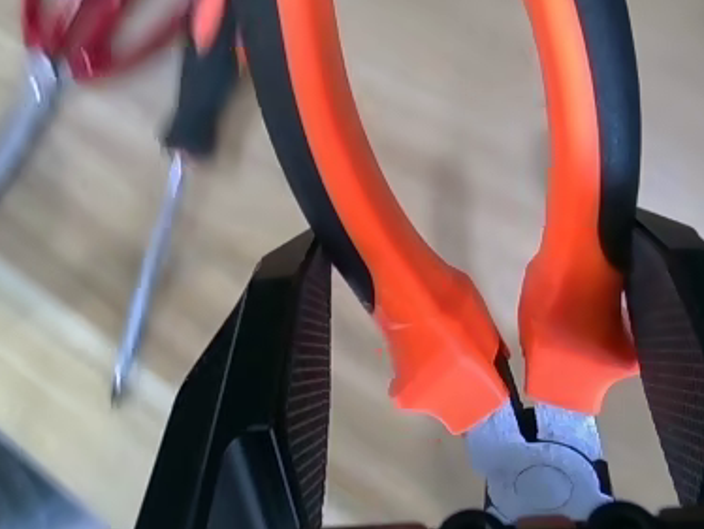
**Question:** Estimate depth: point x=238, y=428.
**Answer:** 8.5 centimeters

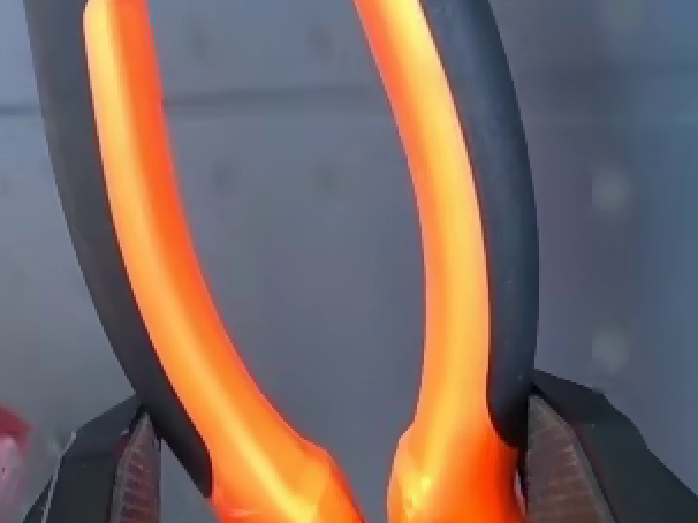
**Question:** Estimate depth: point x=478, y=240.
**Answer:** 12.5 centimeters

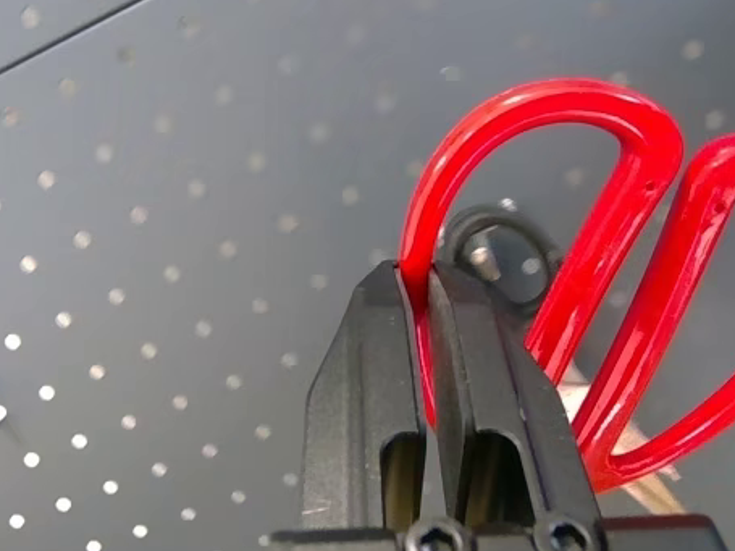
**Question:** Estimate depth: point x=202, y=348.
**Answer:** 26.1 centimeters

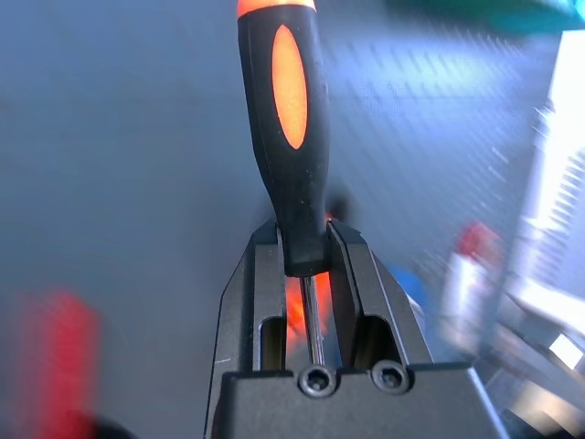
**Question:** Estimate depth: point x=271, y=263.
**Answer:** 10.1 centimeters

